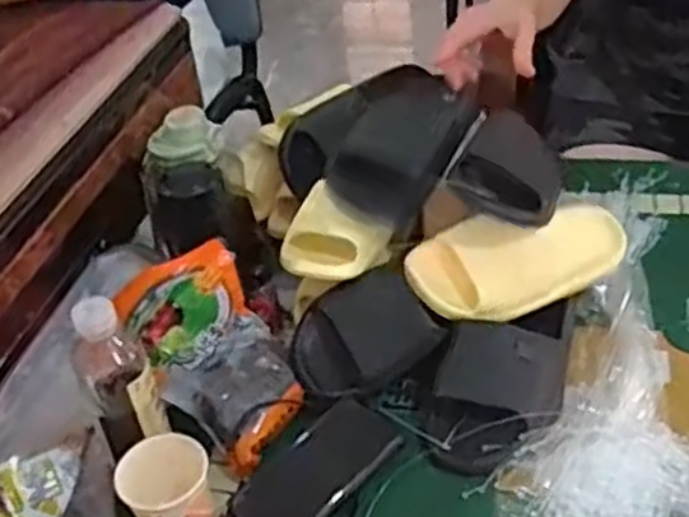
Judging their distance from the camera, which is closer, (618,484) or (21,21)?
(618,484)

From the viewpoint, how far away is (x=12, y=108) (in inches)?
35.03

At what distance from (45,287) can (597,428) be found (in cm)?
52.4

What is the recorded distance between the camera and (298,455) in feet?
2.720

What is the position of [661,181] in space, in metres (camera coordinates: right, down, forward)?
(0.405, -0.098, 1.116)

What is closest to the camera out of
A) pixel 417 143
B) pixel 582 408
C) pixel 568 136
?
pixel 582 408

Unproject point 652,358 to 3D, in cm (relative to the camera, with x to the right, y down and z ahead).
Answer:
(30.7, 10.0, 87.0)

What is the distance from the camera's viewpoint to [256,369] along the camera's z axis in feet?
3.004

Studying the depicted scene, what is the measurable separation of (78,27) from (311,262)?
42.8 cm

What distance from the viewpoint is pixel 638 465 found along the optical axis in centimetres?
75.2

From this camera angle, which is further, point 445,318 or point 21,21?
point 21,21

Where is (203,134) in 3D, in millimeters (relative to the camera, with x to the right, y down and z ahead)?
(-149, -131, 945)

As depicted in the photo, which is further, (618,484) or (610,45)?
(610,45)

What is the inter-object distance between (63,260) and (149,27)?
328mm

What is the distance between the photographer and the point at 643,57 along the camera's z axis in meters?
1.260

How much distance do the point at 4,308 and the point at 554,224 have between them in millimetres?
543

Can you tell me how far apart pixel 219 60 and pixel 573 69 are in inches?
24.87

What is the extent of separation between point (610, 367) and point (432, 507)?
0.780 ft

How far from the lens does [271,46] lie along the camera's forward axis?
285.7 cm

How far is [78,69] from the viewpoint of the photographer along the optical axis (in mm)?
957

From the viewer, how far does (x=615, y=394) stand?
83.2 centimetres

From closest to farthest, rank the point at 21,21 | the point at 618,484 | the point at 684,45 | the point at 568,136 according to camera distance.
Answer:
the point at 618,484 < the point at 21,21 < the point at 684,45 < the point at 568,136

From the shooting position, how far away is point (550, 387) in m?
0.836
